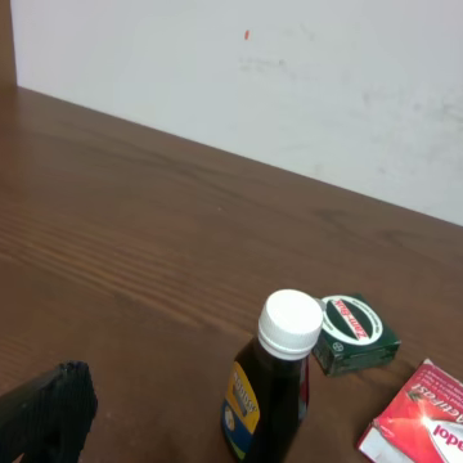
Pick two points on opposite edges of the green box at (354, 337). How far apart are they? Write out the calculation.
Actual span ~ 6.1 cm
Endpoints: (346, 296), (361, 368)
Span in pixels = sqrt((361 - 346)**2 + (368 - 296)**2) = 74 px
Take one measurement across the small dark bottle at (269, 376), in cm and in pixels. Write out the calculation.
Actual span ~ 4.1 cm
Endpoints: (232, 366), (308, 387)
Span in pixels = sqrt((308 - 232)**2 + (387 - 366)**2) = 79 px
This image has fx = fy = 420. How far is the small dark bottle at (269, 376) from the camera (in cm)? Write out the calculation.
Depth = focal length * actual span / span in pixels = 420 * 4.1 / 79 = 21.8 cm
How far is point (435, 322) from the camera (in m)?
0.406
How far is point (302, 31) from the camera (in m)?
0.529
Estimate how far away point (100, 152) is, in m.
0.537
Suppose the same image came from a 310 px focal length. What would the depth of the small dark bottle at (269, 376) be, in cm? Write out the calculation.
Depth = focal length * actual span / span in pixels = 310 * 4.1 / 79 = 16.1 cm
